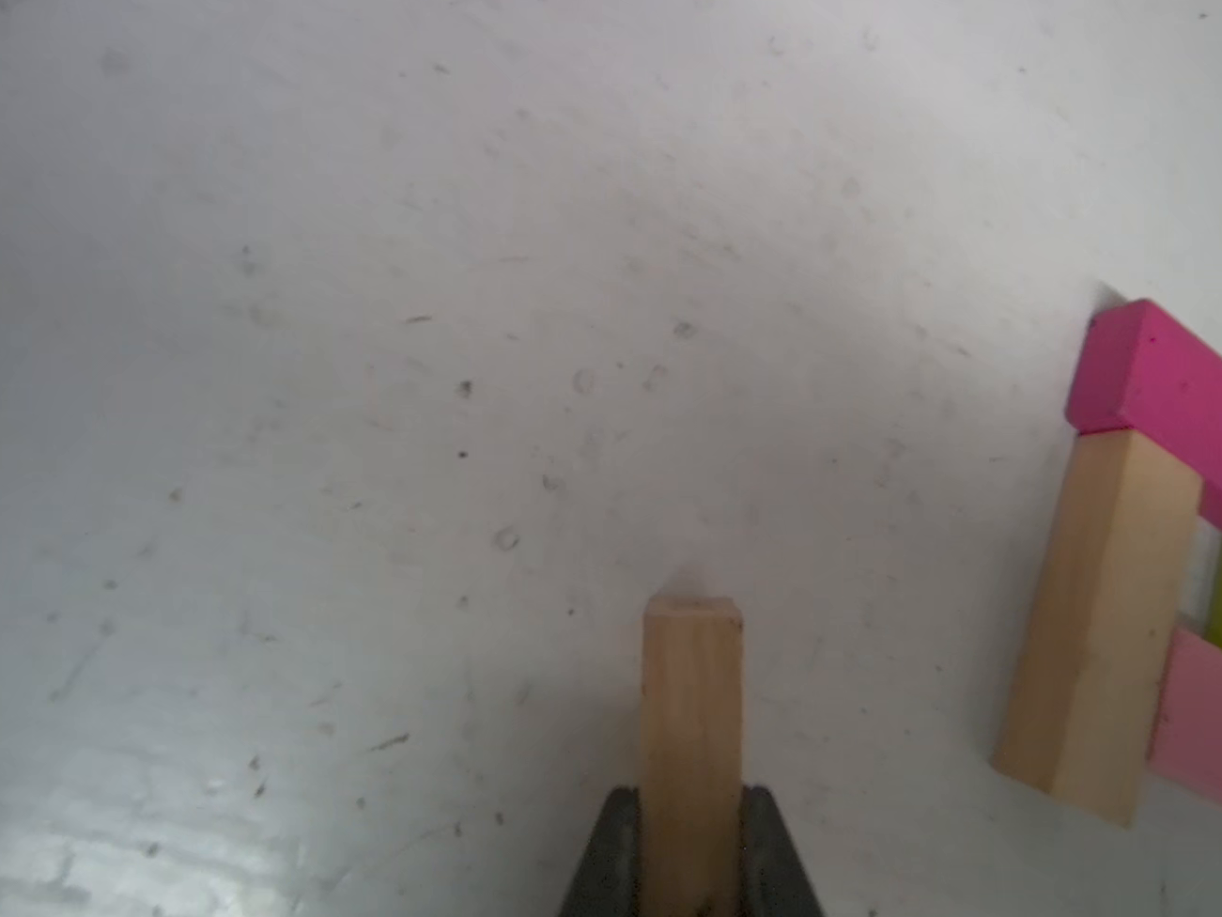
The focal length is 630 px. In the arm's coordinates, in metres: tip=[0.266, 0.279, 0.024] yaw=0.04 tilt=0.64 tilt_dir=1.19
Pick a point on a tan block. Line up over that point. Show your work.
Tan block: at (690, 685)
Going straight down, the gripper lands at: (692, 821)
Gap right in the picture ≈ -0.003 m
Gap up in the picture ≈ 0.020 m
Picture right, in the arm's axes = (cos(yaw), sin(yaw)) = (cos(0.04), sin(0.04)) = (0.999, 0.040)
Picture up, in the arm's axes = (-sin(yaw), cos(yaw)) = (-0.040, 0.999)
Move = gap right · picture right + gap up · picture up = -0.003 · (0.999, 0.040) + 0.020 · (-0.040, 0.999) = (-0.004, 0.020) m
Goal = tip + move = (0.266, 0.279) + (-0.004, 0.020) = (0.262, 0.299) m
Length of the move = √((-0.004)² + 0.020²) = 0.02040 m
Already lined up (within 0.02 m)? 0.02040 ≥ 0.02, so no
